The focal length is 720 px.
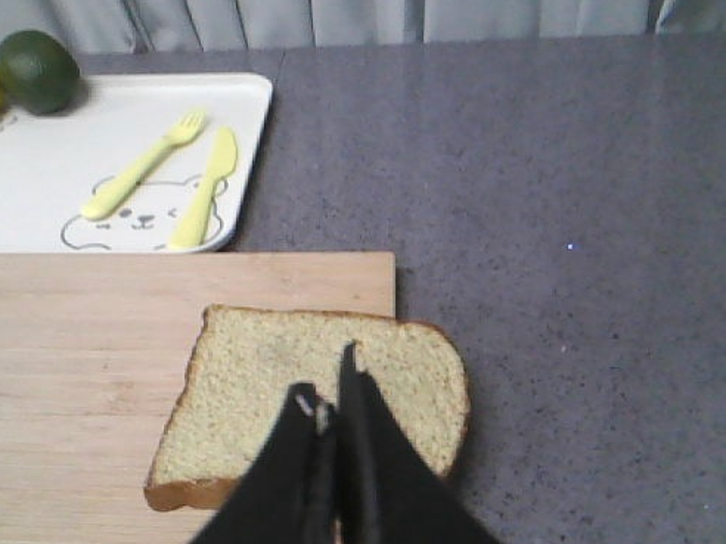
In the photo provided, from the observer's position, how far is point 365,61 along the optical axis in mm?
710

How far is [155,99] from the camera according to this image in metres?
0.654

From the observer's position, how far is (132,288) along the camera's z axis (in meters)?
0.442

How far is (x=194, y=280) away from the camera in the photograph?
0.445 m

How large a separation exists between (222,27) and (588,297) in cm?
47.8

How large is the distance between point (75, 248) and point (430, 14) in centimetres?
42.6

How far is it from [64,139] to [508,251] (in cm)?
38.5

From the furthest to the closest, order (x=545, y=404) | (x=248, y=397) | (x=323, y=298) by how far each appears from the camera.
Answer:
(x=323, y=298), (x=545, y=404), (x=248, y=397)

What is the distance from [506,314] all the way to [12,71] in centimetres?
46.4

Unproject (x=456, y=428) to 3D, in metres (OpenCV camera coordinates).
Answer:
(0.042, 0.071, 0.338)

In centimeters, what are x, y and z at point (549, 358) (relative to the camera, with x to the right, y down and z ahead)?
(10.2, 4.8, 41.2)

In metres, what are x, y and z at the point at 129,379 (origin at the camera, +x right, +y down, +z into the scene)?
(-0.126, 0.058, 0.389)

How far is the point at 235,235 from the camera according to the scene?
0.503 m

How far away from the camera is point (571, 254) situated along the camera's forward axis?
0.477 m

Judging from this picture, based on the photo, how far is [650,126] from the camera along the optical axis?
59.3cm

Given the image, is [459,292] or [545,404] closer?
[545,404]

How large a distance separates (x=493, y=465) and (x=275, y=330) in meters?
0.128

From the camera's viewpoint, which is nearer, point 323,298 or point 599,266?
point 323,298

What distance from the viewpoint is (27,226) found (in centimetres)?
51.6

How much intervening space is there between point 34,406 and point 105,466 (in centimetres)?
6.0

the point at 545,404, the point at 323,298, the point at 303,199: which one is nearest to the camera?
the point at 545,404

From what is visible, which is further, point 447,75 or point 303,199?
point 447,75

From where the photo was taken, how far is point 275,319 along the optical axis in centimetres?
39.4
